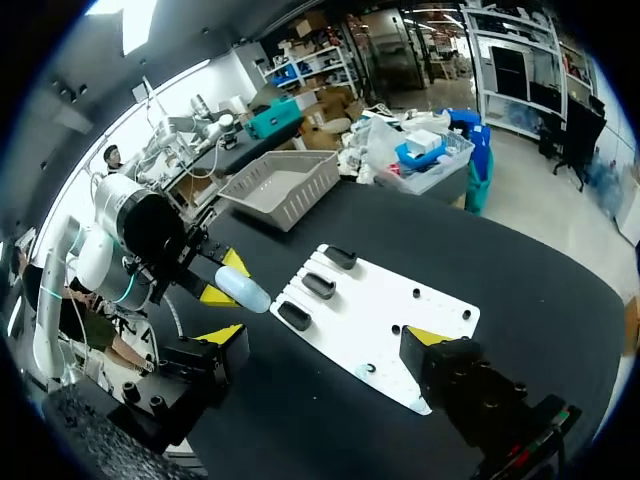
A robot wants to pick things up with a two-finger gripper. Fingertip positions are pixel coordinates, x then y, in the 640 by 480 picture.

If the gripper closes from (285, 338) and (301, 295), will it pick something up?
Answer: Yes

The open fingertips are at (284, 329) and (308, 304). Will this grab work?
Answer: Yes

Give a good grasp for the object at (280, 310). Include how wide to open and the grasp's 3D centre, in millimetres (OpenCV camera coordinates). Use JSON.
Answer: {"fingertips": [[289, 331], [308, 306]], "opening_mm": 50, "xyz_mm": [-39, 104, 310]}

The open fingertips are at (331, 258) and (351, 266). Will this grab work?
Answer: No

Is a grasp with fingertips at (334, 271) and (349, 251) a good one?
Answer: Yes

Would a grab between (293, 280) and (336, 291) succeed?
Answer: No

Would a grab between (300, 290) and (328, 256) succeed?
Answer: No

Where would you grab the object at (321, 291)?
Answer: [[312, 301], [334, 275]]

